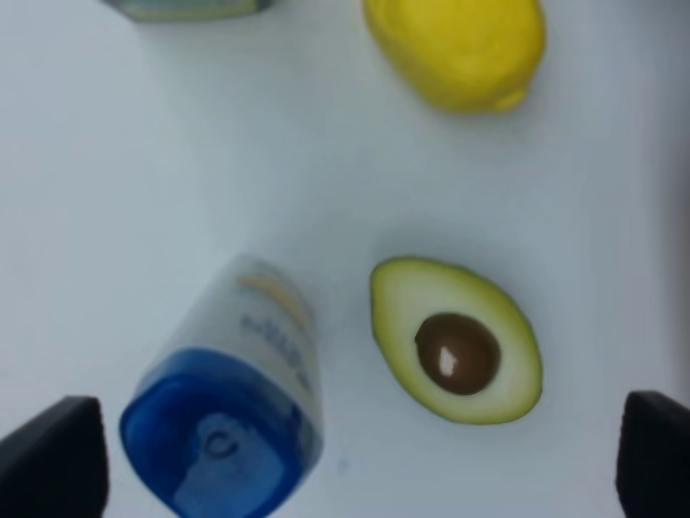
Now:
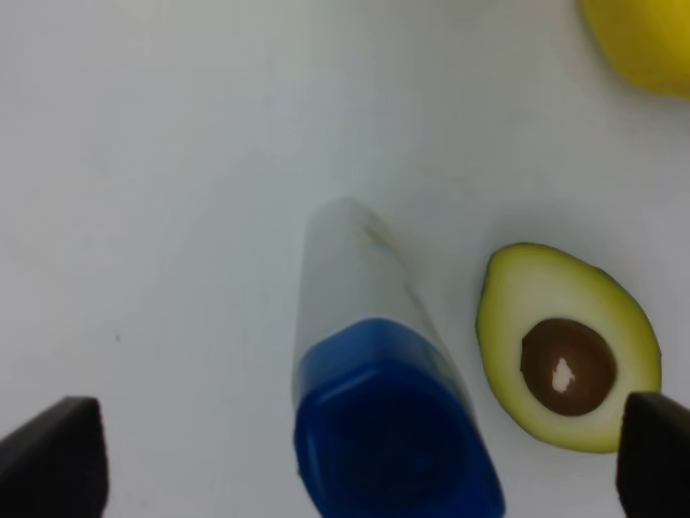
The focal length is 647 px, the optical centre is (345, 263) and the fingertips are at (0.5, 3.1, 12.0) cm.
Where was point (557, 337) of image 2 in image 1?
[440, 330]
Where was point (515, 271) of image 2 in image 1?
[392, 282]
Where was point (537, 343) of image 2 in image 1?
[425, 339]
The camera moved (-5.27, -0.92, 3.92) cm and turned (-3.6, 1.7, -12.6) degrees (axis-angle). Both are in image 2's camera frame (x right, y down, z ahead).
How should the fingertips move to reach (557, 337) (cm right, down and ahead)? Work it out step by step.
Same point in image 1: (440, 330)
Lens distortion: small
With the camera's turn undone = (440, 330) rotated by (3.6, -1.7, 12.6) degrees = (408, 306)
Shift in x = 408 - 557 = -149 px
Pixels from centre = 408 - 345 = 63 px
Depth = (focal length * move right - pixels from centre * move ahead) / shift = (647 * (-5.27) - 63 * 3.92) / (-149) = (-3409.69 - 246.96) / (-149) = -3656.65 / (-149) = 24.5 cm
Right of the camera = (x - centre x) * depth / focal length = (557 - 345) * 24.5 / 647 = 8.0 cm
Down from the camera = (y - centre y) * depth / focal length = (337 - 263) * 24.5 / 647 = 2.8 cm
From the fingertips = (right, down, depth) - fingertips = (8.0, 2.8, 24.5) - (0.5, 3.1, 12.0) = (7.5, -0.3, 12.5) cm
Between the fingers? no
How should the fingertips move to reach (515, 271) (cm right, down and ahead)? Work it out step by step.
Same point in image 1: (392, 282)
Lens distortion: small
With the camera's turn undone = (392, 282) rotated by (3.6, -1.7, 12.6) degrees = (372, 249)
Shift in x = 372 - 515 = -143 px
Pixels from centre = 372 - 345 = 27 px
Depth = (focal length * move right - pixels from centre * move ahead) / shift = (647 * (-5.27) - 27 * 3.92) / (-143) = (-3409.69 - 105.84) / (-143) = -3515.53 / (-143) = 24.6 cm
Right of the camera = (x - centre x) * depth / focal length = (515 - 345) * 24.6 / 647 = 6.5 cm
Down from the camera = (y - centre y) * depth / focal length = (271 - 263) * 24.6 / 647 = 0.3 cm
From the fingertips = (right, down, depth) - fingertips = (6.5, 0.3, 24.6) - (0.5, 3.1, 12.0) = (6.0, -2.8, 12.6) cm
Between the fingers? no
